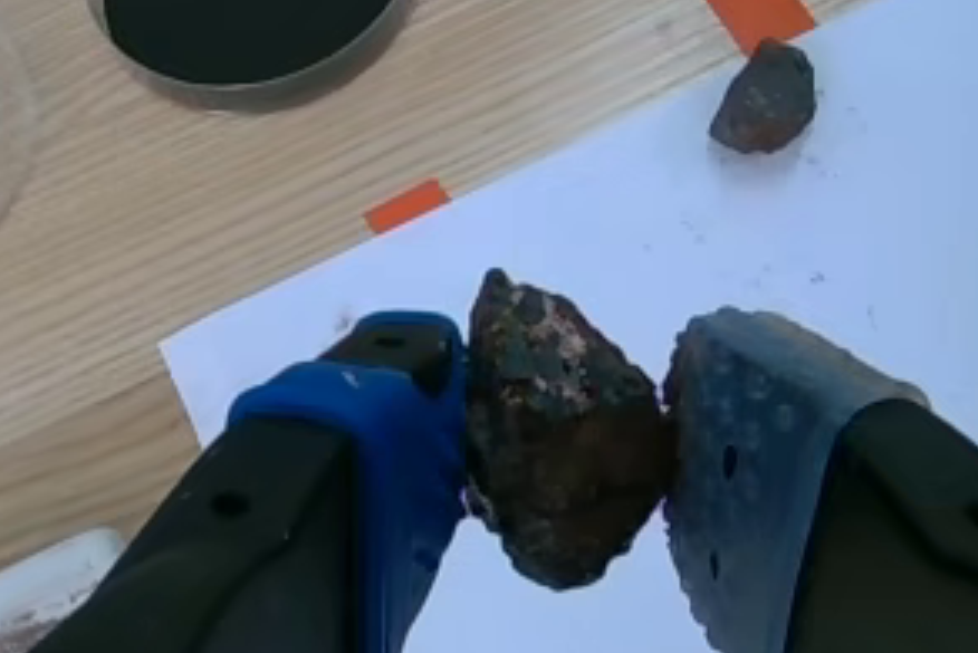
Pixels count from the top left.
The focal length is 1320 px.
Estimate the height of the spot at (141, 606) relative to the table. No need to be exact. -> 0.19 metres.
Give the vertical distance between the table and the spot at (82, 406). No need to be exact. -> 0.00 metres.
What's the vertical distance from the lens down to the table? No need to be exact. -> 0.28 metres.
